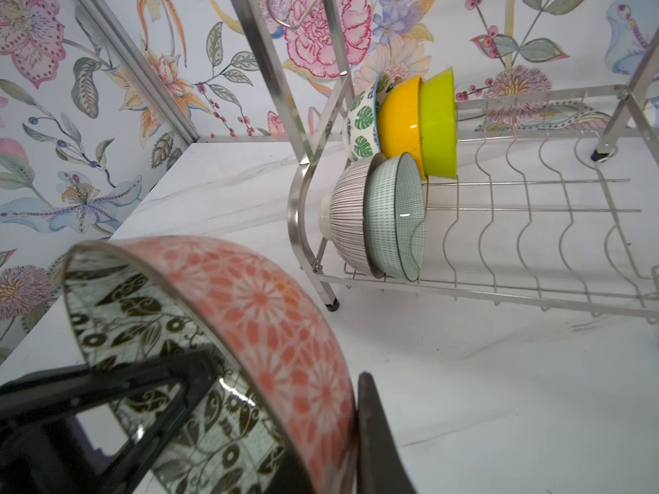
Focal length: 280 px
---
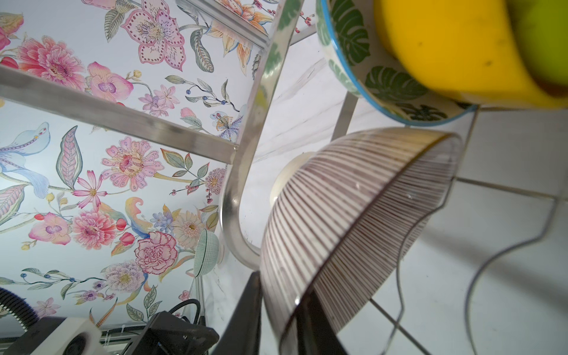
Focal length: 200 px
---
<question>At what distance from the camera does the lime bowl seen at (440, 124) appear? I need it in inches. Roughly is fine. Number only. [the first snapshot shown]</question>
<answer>10</answer>
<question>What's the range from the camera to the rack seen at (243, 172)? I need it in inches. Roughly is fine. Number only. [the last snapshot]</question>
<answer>5</answer>
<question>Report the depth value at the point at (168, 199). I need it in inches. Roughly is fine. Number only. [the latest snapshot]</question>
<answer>26</answer>
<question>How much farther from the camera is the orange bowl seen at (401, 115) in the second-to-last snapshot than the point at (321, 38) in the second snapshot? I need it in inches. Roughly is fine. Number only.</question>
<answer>7</answer>
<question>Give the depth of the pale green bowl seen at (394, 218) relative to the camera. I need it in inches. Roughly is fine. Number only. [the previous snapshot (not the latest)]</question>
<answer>8</answer>
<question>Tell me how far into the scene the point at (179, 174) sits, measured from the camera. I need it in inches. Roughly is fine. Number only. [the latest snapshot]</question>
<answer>26</answer>
